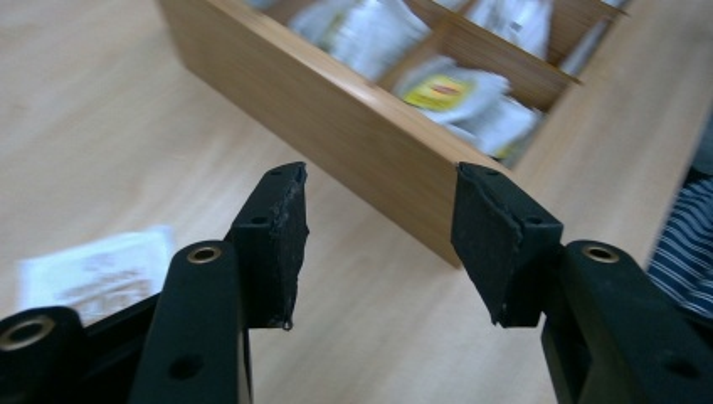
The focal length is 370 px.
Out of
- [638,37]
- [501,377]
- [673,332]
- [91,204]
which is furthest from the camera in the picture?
[638,37]

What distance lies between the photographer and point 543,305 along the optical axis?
8.1cm

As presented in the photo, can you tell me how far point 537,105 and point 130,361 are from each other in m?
0.197

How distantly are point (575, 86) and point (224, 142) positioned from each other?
0.193 meters

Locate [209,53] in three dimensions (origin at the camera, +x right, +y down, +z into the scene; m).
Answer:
(-0.086, -0.087, 0.211)

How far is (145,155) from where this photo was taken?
8.52 inches

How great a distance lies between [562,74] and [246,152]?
17.5 centimetres

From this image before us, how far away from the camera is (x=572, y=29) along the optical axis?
8.41 inches

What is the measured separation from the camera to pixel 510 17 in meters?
0.194

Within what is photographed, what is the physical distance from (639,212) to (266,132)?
240mm

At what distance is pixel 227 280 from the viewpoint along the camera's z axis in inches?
2.62

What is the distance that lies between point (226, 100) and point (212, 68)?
0.075 feet

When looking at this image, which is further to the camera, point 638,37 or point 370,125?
point 638,37

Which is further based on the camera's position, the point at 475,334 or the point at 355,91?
the point at 475,334

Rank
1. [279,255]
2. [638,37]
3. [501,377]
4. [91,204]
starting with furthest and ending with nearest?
1. [638,37]
2. [91,204]
3. [501,377]
4. [279,255]

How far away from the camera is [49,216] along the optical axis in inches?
7.68

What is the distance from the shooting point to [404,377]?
0.566 feet

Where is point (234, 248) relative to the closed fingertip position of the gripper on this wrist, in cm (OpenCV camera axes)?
(-3.0, 1.4, -3.1)

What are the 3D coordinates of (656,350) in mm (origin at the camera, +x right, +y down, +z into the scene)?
(42, 21, 51)

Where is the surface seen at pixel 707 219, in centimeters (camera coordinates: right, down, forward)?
(24.1, 1.2, 25.0)

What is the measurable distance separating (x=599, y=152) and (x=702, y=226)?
8.5 centimetres

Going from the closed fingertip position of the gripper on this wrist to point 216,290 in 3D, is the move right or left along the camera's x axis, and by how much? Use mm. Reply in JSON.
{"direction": "left", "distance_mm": 29}

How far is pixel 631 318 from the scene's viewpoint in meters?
0.057

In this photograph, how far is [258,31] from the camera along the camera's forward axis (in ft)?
0.552

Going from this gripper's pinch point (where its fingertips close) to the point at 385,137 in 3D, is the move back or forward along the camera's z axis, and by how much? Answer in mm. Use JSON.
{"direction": "forward", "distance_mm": 51}

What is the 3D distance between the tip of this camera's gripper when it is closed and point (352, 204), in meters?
0.104

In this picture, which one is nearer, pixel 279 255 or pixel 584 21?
pixel 279 255
